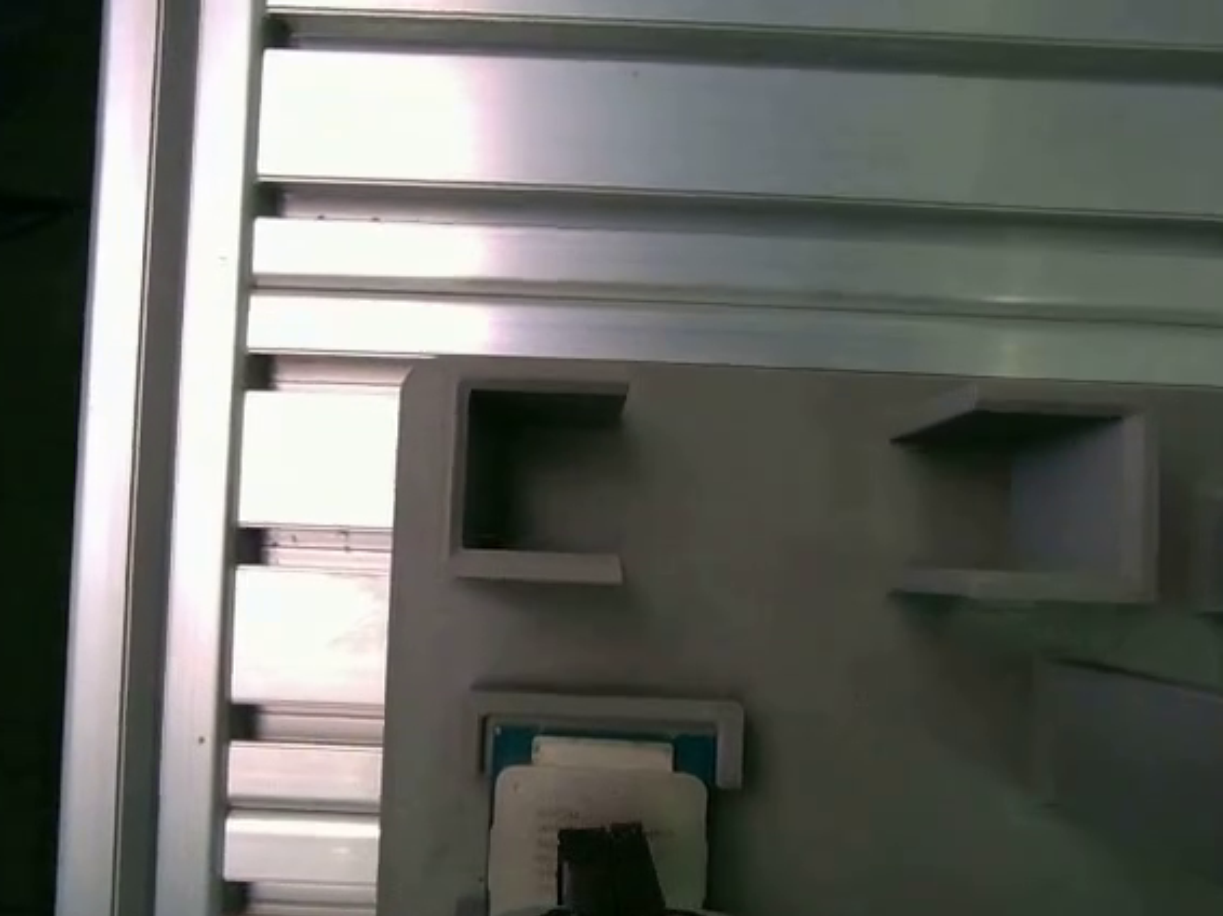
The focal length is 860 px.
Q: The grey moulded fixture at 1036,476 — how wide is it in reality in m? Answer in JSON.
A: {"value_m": 0.048}
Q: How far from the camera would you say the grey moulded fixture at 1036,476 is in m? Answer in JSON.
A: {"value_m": 0.177}
